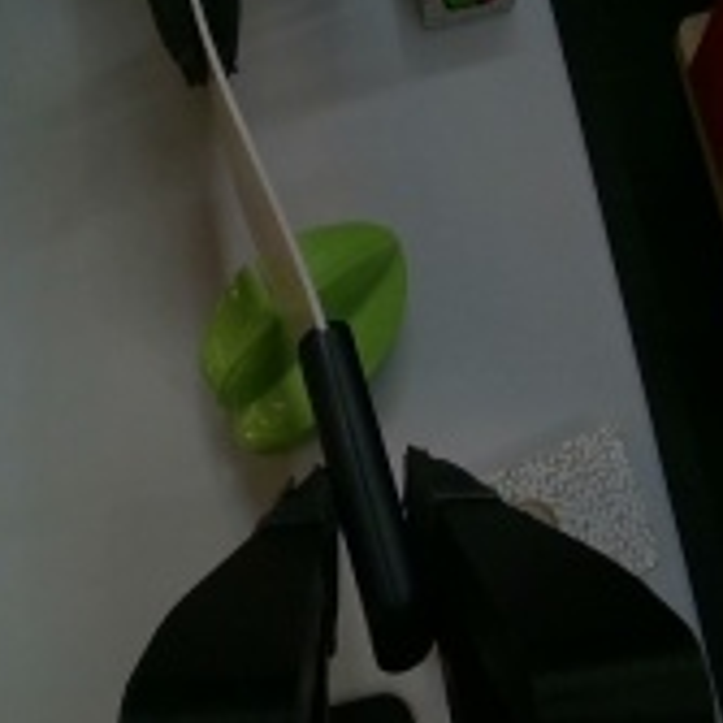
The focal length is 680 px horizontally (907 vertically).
Query: If I'm looking through this camera, how far away is the black knife handle, in inches? Round it.
Result: The black knife handle sits about 5 inches away.
Query: Can you measure the surface at (331,196) to the surface at (443,162), in inches? Round it.
Result: Looks like 2 inches.
